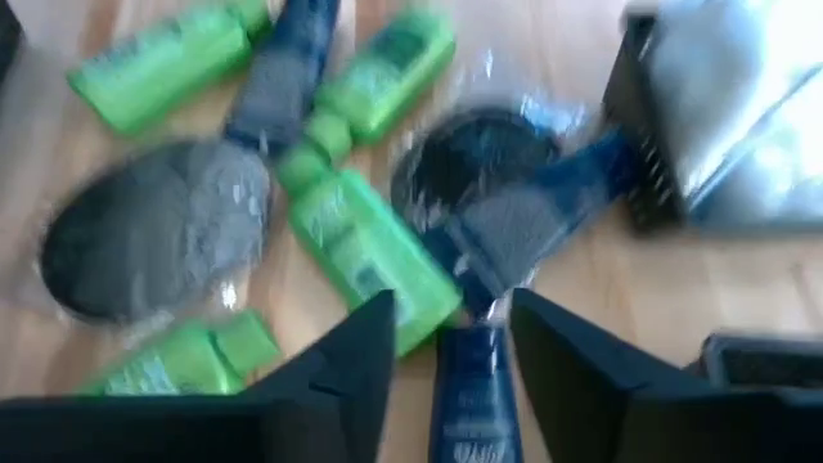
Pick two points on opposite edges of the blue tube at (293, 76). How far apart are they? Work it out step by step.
Physical span ≈ 3.5 cm
Edge pixels: (253, 60), (316, 86)
Span in the image = √((316 − 253)² + (86 − 60)²) = 68 px
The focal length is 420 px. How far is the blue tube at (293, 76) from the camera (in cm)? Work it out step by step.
Distance from the camera = focal length × physical span / span in the image = 420 × 3.5 / 68 = 21.6 cm
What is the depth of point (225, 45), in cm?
20.8
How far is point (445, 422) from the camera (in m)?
0.154
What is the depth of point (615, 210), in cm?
21.5
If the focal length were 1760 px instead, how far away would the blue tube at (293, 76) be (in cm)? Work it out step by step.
Distance from the camera = focal length × physical span / span in the image = 1760 × 3.5 / 68 = 90.6 cm
